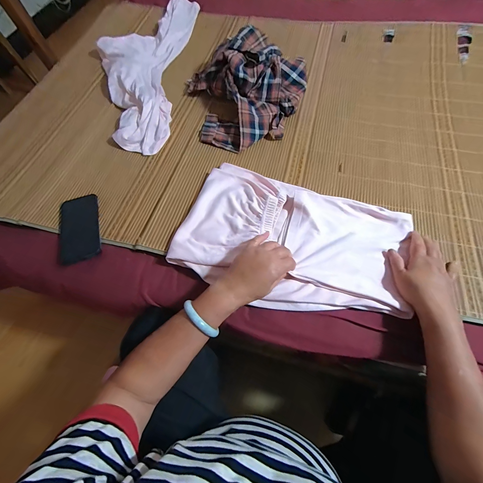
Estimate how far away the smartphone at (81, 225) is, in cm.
53.5
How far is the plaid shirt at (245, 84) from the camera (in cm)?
66.0
